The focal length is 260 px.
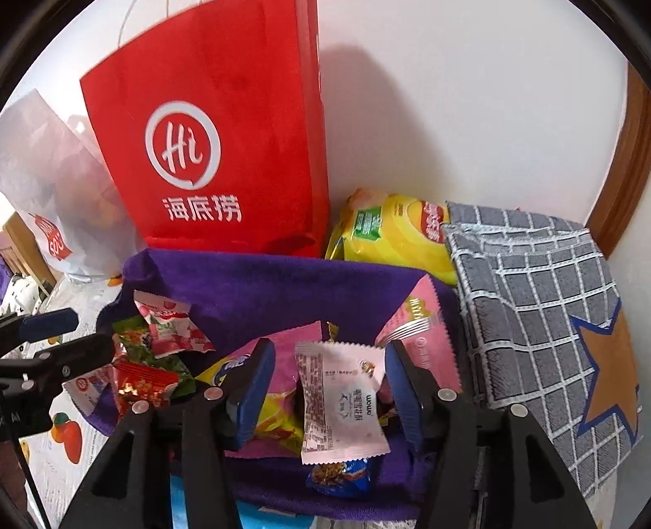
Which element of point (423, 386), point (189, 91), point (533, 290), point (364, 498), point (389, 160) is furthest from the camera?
point (389, 160)

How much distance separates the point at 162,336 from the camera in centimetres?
16.9

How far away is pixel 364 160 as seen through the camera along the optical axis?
291mm

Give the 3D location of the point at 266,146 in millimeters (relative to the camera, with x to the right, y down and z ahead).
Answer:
(-43, -86, 168)

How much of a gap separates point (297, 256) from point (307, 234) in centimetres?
3.0

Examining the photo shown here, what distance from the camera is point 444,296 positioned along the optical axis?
0.686 feet

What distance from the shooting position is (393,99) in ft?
0.77

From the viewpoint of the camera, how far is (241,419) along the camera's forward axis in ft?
0.22

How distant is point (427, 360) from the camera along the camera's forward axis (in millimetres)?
119

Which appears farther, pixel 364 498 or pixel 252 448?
pixel 252 448

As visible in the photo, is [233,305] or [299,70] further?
[233,305]

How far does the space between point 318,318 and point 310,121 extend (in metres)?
0.17

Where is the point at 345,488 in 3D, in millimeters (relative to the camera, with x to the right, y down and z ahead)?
(12, 140, 115)

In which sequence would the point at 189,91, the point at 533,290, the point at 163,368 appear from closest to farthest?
the point at 189,91 → the point at 163,368 → the point at 533,290

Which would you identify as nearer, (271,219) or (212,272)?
(271,219)

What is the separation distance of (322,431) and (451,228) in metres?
0.20

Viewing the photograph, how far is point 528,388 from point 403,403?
0.15 meters

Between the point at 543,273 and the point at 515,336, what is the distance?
0.349 ft

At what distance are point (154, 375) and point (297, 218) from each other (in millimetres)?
171

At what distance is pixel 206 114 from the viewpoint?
0.15m

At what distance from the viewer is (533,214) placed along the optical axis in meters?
0.23

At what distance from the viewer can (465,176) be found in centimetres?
28.2

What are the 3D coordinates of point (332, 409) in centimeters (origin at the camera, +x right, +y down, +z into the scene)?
(0.3, 7.9, 12.4)
